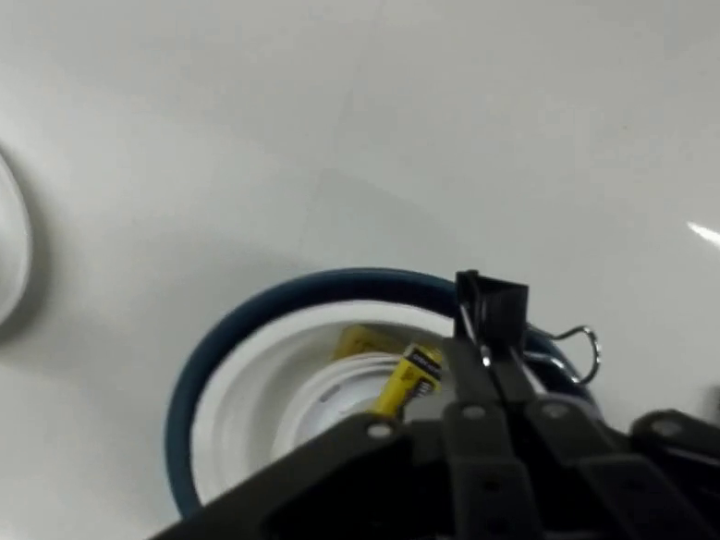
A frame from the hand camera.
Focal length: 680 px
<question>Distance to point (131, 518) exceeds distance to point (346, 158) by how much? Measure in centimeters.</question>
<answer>Approx. 8.0 centimetres</answer>
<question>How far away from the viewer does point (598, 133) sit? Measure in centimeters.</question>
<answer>Approx. 27.4 centimetres</answer>
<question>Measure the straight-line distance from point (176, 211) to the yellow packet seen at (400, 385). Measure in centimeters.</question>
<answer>Approx. 12.8 centimetres</answer>
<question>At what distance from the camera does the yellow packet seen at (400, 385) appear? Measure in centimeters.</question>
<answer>Approx. 28.2 centimetres</answer>
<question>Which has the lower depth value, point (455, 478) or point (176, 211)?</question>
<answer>Point (455, 478)</answer>
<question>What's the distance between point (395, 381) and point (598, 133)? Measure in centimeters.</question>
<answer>Approx. 12.9 centimetres</answer>
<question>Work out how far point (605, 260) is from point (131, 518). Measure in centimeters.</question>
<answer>Approx. 28.4 centimetres</answer>
